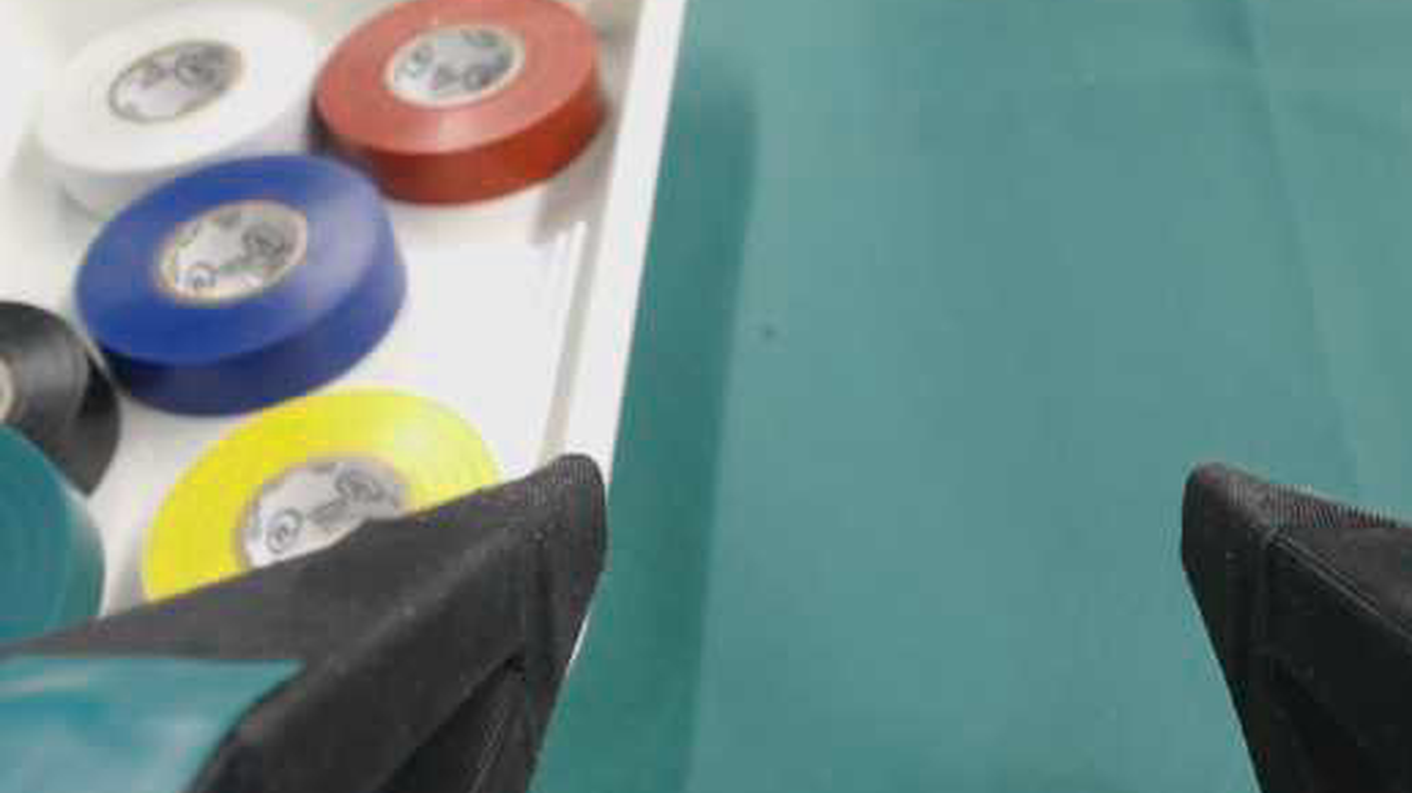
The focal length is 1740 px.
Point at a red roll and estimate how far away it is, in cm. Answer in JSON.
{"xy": [466, 91], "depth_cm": 46.2}
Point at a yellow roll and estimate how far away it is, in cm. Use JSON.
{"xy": [324, 466], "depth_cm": 37.5}
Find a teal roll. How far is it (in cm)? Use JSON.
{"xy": [50, 548], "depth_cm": 35.2}
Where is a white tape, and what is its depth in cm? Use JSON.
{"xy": [192, 86], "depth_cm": 48.3}
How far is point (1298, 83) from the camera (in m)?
0.47
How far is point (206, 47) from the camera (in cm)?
48.3
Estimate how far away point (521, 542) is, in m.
0.14
